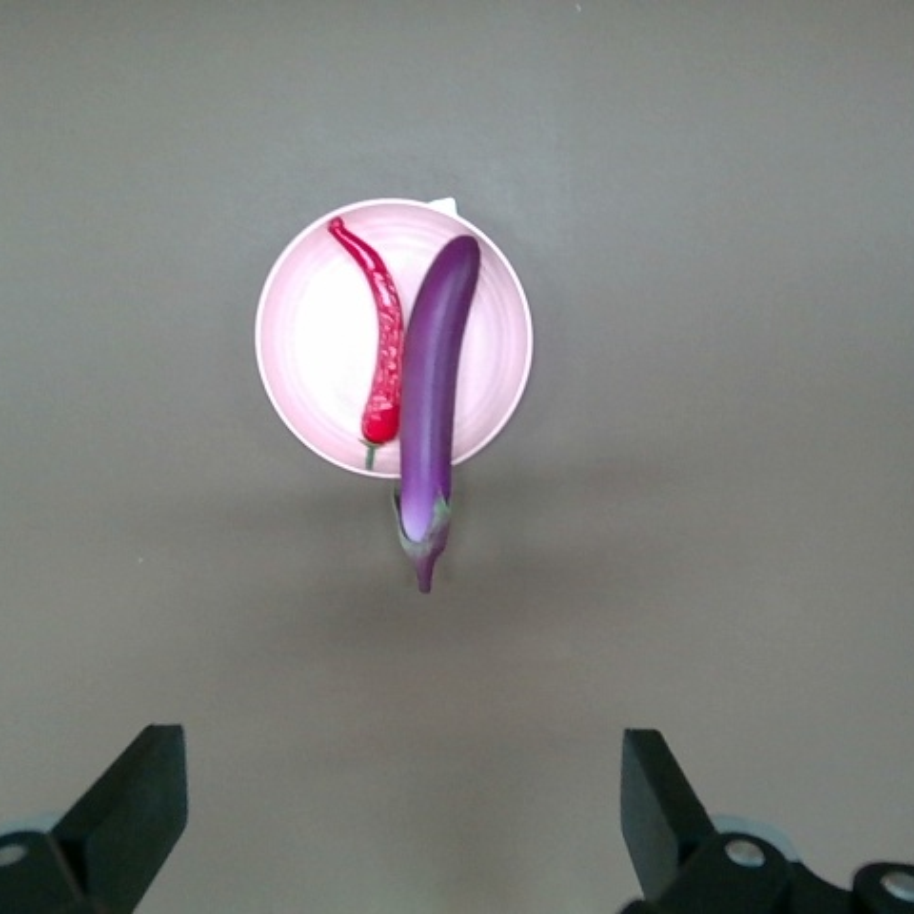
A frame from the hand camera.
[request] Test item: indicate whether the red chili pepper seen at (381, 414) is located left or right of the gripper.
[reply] For the red chili pepper seen at (381, 414), it's left.
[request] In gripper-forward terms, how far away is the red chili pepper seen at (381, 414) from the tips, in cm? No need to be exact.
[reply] Estimated 38 cm.
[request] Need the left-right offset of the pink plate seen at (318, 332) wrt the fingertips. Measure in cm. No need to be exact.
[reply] Estimate: 9 cm left.
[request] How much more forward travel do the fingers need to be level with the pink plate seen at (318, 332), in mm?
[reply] 392 mm or so.
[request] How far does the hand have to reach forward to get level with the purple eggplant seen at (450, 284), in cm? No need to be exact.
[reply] 35 cm along the approach axis.
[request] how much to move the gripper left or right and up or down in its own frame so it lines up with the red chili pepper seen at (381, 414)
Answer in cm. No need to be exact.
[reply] The in-plane displacement from the gripper axis to the red chili pepper seen at (381, 414) amounts to 4 cm left and 7 cm up.
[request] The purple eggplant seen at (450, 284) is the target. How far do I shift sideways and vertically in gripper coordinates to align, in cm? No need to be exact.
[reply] To line the gripper up with the purple eggplant seen at (450, 284) in its own frame, it should move 1 cm right and 15 cm up.
